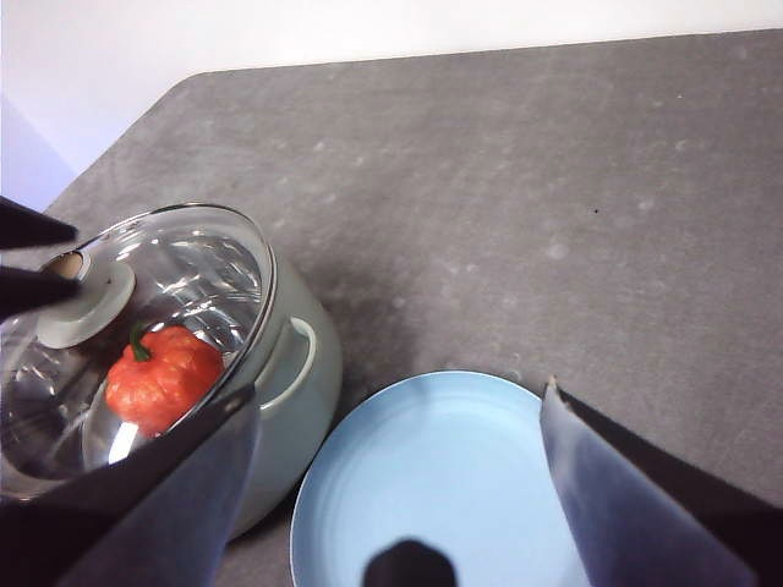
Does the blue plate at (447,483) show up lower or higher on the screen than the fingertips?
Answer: lower
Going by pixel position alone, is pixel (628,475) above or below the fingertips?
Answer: below
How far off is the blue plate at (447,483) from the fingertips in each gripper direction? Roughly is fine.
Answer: 3 centimetres right, 19 centimetres down and 19 centimetres forward
